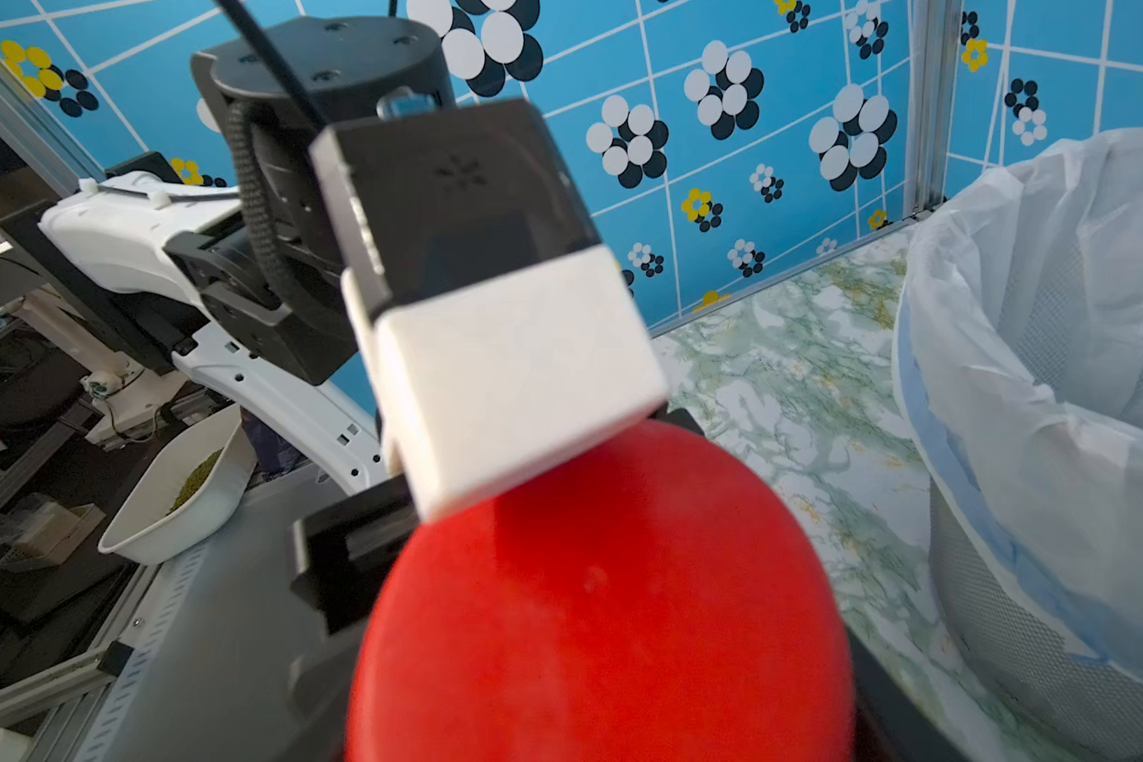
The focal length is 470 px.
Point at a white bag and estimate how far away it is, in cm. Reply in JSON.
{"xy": [1076, 273], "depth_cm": 28.7}
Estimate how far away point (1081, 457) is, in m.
0.150
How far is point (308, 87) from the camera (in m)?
0.122
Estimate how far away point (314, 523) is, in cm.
10.9
